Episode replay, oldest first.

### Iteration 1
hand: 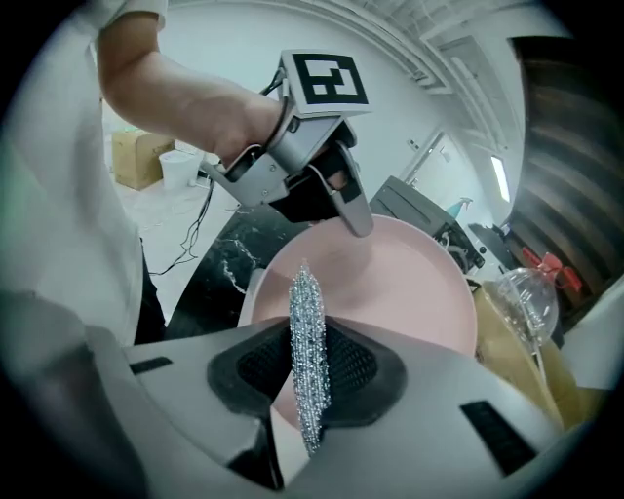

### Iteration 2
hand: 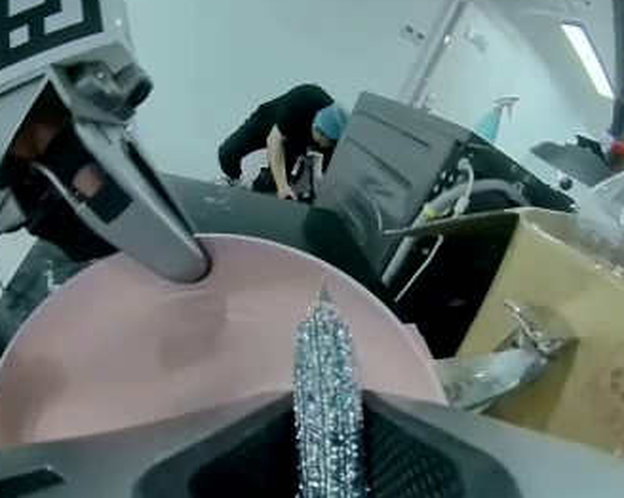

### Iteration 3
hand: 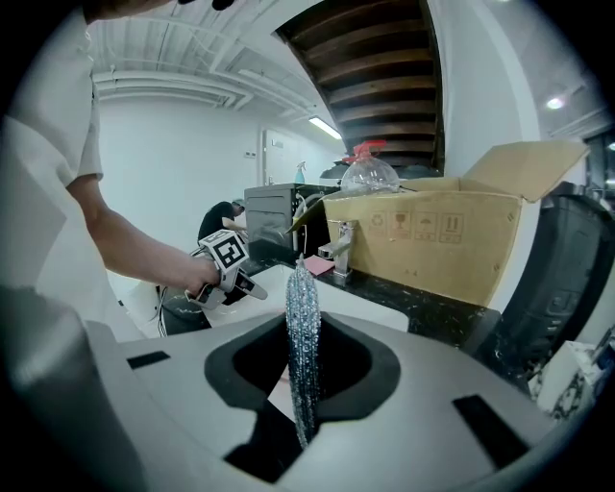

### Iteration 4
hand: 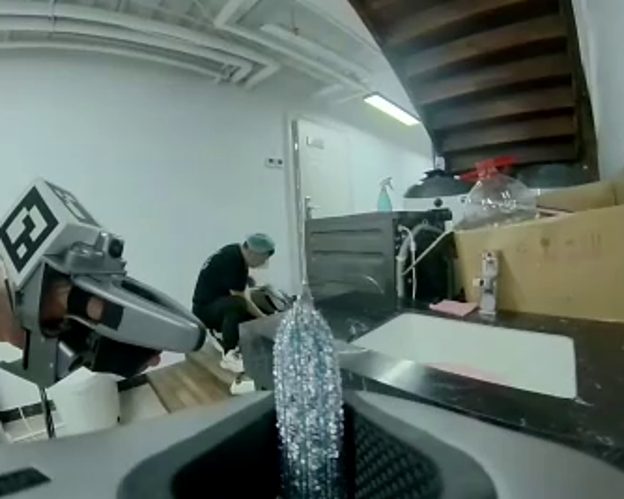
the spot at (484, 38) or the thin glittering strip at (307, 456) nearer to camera the thin glittering strip at (307, 456)
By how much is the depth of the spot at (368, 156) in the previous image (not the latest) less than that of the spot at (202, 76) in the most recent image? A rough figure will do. 1.73 m
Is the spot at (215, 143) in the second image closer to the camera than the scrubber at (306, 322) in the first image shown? nope
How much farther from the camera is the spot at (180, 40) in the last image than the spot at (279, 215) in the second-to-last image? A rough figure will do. 0.92 m
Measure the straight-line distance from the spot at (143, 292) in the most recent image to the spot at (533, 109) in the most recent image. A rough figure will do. 2.54 m
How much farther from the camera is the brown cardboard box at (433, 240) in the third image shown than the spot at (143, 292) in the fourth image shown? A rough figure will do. 0.06 m
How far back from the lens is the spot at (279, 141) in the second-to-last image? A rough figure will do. 2.44 m
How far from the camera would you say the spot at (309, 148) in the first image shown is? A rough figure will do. 0.09 m
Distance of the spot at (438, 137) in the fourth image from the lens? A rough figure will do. 2.38 m
